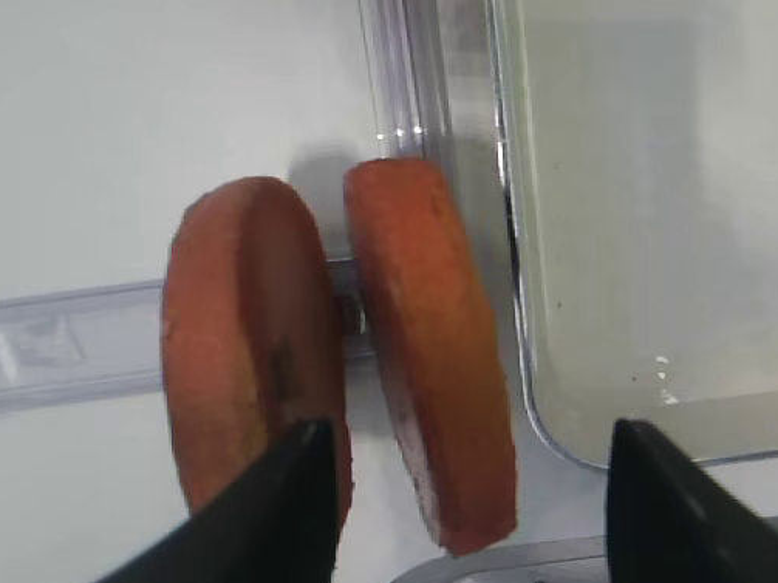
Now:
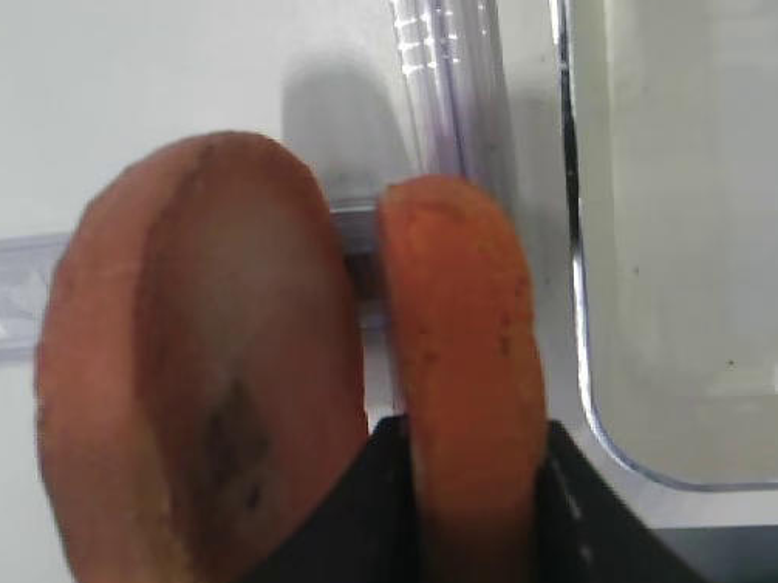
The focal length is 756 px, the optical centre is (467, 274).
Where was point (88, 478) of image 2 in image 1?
[202, 372]
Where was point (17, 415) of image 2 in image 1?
[26, 456]
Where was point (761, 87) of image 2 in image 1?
[636, 165]
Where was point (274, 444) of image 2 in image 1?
[303, 396]
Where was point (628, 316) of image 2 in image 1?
[553, 342]
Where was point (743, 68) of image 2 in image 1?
[623, 153]
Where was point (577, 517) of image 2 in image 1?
on the gripper
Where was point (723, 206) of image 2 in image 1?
[617, 253]
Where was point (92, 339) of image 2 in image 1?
[208, 279]
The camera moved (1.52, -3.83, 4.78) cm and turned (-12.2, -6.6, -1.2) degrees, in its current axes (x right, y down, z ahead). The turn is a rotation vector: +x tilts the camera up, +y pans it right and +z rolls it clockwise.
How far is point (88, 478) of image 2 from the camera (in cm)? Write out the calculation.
Match in image 1: (202, 372)
Lens distortion: small
Without the rotation = (202, 372) rotated by (12.2, 6.6, 1.2) degrees = (297, 205)
Parallax in y = 205 − 478 = -273 px
Pixels from centre = 205 − 274 = -69 px
Depth = (focal length × move down − pixels from centre × move ahead) / parallax = (756 × (-3.83) − (-69) × 4.78) / (-273) = (-2895.48 − (-329.82)) / (-273) = -2565.66 / (-273) = 9.4 cm
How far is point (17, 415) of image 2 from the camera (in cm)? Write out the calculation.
Match in image 1: (26, 456)
Lens distortion: small
Without the rotation = (26, 456) rotated by (12.2, 6.6, 1.2) degrees = (144, 278)
Parallax in y = 278 − 415 = -137 px
Pixels from centre = 278 − 274 = 4 px
Depth = (focal length × move down − pixels from centre × move ahead) / parallax = (756 × (-3.83) − 4 × 4.78) / (-137) = (-2895.48 − 19.12) / (-137) = -2914.6 / (-137) = 21.3 cm
